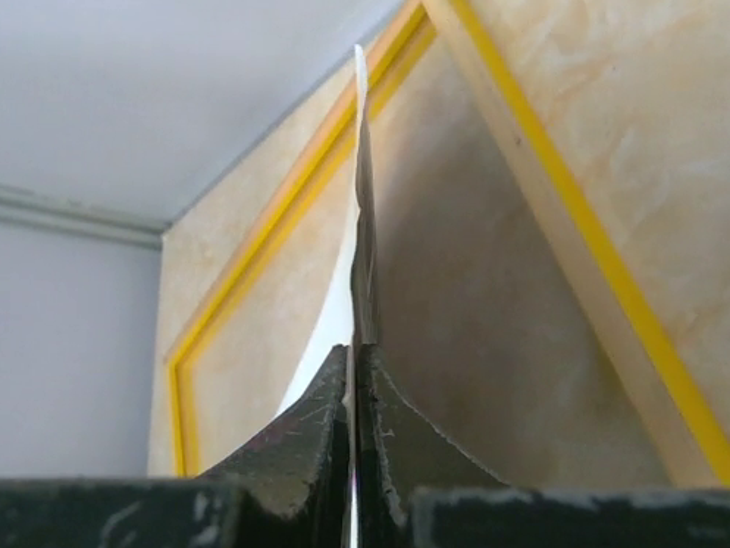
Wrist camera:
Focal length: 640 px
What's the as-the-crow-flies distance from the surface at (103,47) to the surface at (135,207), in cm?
approximately 28.2 centimeters
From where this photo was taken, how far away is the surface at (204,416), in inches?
approximately 21.8 inches
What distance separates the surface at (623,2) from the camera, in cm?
approximately 26.7 centimeters
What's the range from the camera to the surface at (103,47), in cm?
approximately 48.0 centimeters
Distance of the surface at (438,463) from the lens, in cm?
approximately 8.1 centimeters
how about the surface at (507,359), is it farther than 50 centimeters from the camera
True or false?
false
